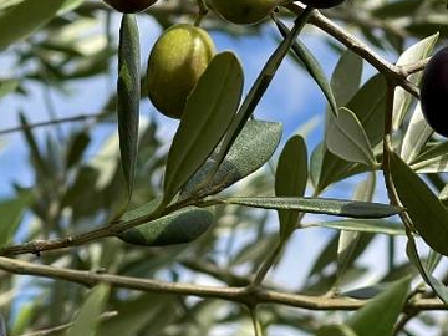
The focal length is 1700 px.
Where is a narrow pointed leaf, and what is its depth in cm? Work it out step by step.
Pixel: (128, 97)
Edges: (128, 14), (128, 197)
Size in the image = 197 - 14 = 183 px
True size ≈ 3.9 cm
Distance = focal length * true size / size in the image = 1700 * 3.9 / 183 = 36.2 cm
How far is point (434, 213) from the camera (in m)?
0.352
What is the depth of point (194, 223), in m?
0.382
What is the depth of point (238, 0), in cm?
33.7
